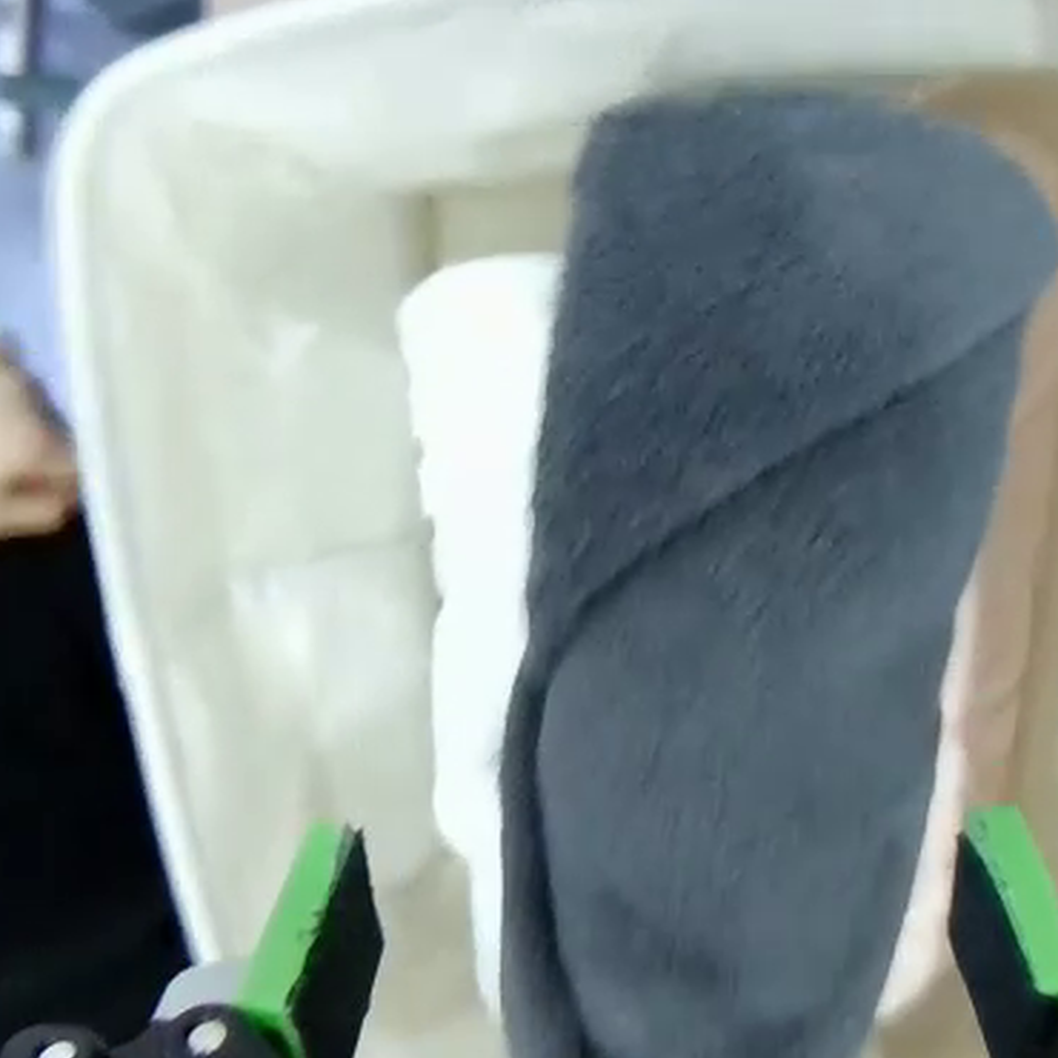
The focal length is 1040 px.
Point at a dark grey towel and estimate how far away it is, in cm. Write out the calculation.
Position in the image: (779, 593)
Edge pixels: (527, 605), (946, 666)
Apparent span = sqrt((946 - 527)**2 + (666 - 605)**2) = 423 px
Physical span ~ 6.7 cm
Depth = focal length * physical span / apparent span = 1040 * 6.7 / 423 = 16.5 cm
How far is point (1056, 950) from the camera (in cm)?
10.0
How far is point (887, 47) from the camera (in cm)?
16.5
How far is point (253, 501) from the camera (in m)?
0.262
